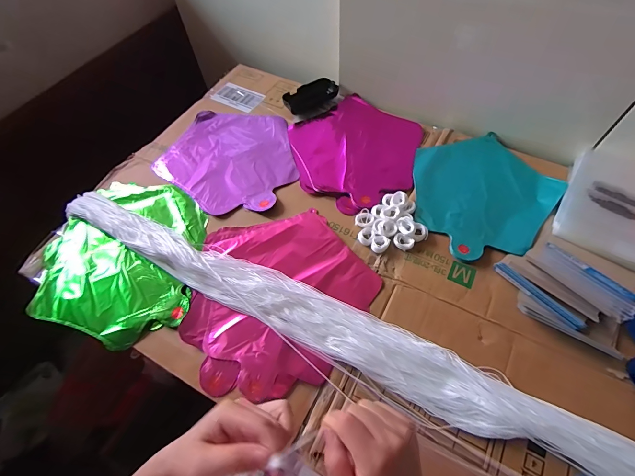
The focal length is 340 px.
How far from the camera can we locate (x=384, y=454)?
262 mm

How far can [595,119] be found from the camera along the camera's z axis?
0.554m

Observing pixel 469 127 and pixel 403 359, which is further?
pixel 469 127

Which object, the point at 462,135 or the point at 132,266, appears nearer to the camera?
the point at 132,266

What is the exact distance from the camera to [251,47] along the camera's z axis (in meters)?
1.063

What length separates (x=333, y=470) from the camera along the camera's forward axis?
0.887 feet

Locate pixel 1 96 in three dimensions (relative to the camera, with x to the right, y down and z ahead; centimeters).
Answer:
(-72.6, -32.5, 77.5)

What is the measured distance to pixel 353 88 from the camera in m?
0.684

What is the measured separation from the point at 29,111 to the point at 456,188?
3.125 feet

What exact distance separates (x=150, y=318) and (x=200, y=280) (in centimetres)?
8.1

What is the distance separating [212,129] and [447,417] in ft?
1.974

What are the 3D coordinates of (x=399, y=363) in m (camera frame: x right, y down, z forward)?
(0.098, 0.150, 0.405)

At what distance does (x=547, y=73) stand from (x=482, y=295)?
409 mm

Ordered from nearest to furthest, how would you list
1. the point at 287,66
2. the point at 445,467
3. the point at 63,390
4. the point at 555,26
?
the point at 445,467 → the point at 555,26 → the point at 63,390 → the point at 287,66

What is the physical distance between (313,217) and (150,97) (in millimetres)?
834

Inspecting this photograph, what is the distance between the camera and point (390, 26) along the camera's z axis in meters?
0.610

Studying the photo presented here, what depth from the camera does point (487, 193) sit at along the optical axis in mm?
550

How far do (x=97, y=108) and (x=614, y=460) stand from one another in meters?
1.191

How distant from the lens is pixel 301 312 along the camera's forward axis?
0.437 metres

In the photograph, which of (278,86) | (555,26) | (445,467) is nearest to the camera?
(445,467)

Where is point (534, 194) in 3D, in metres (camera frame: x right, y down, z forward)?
(0.349, -0.070, 0.544)

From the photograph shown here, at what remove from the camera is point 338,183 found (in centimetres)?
56.5
